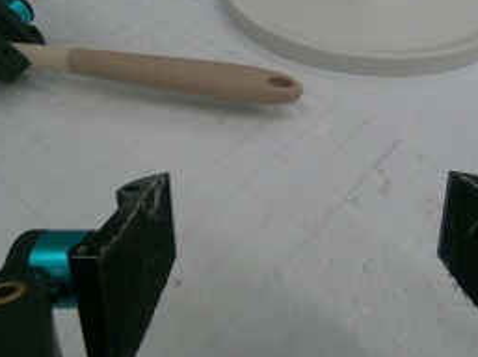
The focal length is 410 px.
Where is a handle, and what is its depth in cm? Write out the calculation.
Pixel: (209, 79)
Edges: (24, 53), (302, 92)
Size in the image = √((302 − 24)² + (92 − 53)²) = 281 px
Real size ≈ 14.9 cm
Distance from the camera = focal length × real size / size in the image = 410 × 14.9 / 281 = 21.7 cm
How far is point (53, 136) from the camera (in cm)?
20.5
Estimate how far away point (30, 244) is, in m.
0.07
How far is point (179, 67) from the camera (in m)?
0.21
